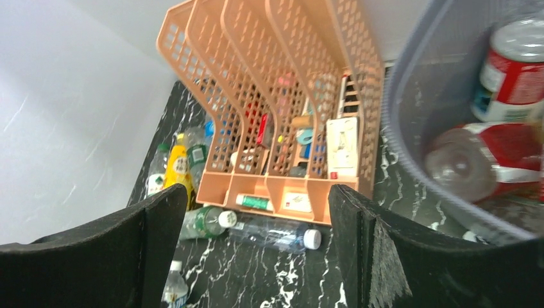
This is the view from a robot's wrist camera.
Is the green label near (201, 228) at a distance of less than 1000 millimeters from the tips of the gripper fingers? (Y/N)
Y.

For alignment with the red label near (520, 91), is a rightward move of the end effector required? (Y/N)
Y.

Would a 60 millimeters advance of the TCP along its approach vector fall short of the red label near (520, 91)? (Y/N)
Y.

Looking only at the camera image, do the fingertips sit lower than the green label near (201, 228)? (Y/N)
N.

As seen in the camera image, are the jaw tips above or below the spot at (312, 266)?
Above.

